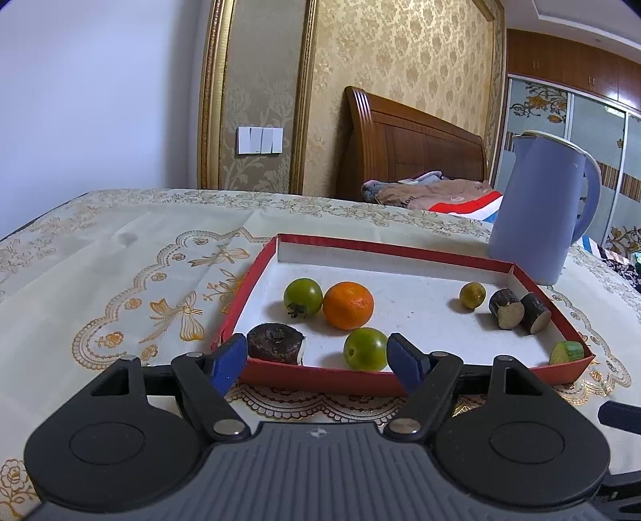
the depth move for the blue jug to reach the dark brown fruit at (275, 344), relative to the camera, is closer
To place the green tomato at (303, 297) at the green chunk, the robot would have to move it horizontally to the right in the image.
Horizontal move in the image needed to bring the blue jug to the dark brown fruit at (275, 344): left.
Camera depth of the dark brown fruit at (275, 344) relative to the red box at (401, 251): closer.
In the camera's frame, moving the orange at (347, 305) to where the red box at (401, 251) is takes 3 in to the right, 2 in up and 4 in forward.
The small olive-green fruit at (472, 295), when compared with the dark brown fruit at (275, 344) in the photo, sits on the right.
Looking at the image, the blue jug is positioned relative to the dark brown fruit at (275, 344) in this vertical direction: up.
